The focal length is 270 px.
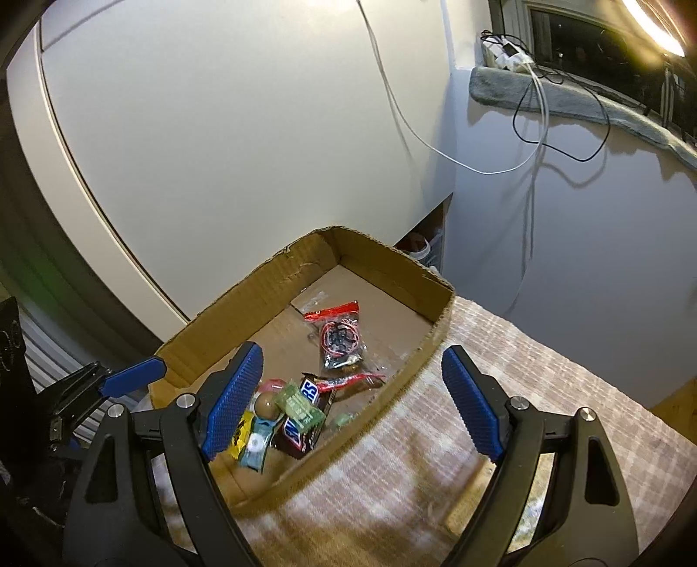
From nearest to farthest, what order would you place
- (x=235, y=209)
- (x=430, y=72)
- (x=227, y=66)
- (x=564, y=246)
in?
(x=227, y=66) → (x=235, y=209) → (x=430, y=72) → (x=564, y=246)

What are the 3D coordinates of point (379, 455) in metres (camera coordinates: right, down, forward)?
(0.024, 0.143, 0.180)

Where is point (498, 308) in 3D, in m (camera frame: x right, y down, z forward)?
(0.463, 0.099, 0.745)

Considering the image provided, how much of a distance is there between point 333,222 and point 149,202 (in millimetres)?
255

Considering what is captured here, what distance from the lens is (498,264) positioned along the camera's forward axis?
0.652 metres

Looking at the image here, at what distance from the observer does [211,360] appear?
253 millimetres

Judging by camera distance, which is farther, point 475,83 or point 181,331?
point 475,83

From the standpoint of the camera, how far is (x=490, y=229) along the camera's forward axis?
61.3 centimetres

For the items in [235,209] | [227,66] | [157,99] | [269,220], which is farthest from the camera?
[269,220]

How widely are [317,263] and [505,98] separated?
474 millimetres

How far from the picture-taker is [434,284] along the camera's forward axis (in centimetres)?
21.5

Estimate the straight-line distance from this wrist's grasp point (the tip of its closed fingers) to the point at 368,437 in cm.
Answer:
11.5

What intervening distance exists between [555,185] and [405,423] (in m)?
0.528

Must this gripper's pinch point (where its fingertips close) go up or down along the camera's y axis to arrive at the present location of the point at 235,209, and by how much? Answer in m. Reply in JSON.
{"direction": "up", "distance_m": 0.110}

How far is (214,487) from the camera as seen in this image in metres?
0.043

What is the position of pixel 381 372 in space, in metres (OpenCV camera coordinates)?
(0.028, 0.084, 0.225)

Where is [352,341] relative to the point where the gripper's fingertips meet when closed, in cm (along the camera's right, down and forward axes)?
(0.1, 1.7, 9.0)

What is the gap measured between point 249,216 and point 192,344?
6.07 inches

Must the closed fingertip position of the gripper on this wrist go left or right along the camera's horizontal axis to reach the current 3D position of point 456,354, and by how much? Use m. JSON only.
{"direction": "right", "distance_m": 0.043}

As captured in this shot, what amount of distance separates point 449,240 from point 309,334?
23.71 inches

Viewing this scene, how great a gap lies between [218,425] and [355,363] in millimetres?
157

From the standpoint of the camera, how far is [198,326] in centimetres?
23.5

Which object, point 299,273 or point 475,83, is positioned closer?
point 299,273

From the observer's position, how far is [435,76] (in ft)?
1.277

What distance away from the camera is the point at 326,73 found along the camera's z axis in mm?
259

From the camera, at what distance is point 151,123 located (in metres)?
0.161

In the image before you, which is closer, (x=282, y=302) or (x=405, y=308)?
(x=405, y=308)
